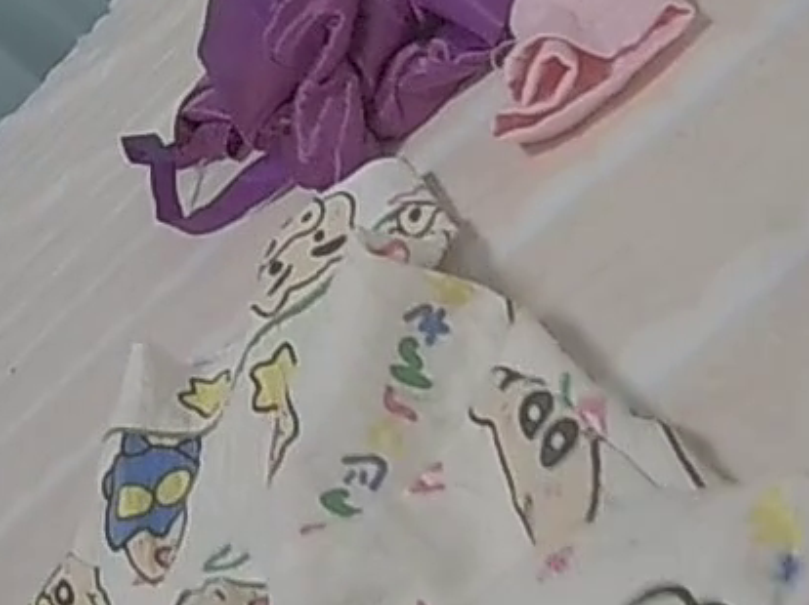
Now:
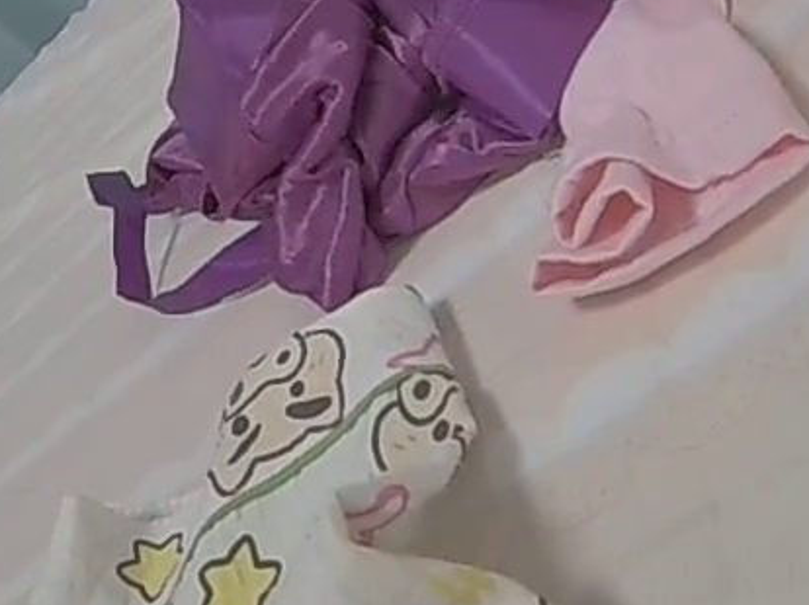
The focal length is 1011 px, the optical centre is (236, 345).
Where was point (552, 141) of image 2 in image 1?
[504, 44]
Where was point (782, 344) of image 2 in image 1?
[672, 143]
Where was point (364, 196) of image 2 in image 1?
[363, 102]
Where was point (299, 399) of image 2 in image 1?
[322, 242]
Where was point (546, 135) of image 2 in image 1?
[500, 41]
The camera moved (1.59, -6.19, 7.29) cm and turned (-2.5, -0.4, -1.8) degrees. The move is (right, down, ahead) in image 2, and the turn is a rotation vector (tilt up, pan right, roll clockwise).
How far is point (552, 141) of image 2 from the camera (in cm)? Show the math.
In image 1: (504, 44)
Lens distortion: too large to triangulate
Estimated depth ~ 27.1 cm
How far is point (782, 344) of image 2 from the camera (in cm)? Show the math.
In image 1: (672, 143)
Lens distortion: too large to triangulate
Estimated depth ~ 18.2 cm
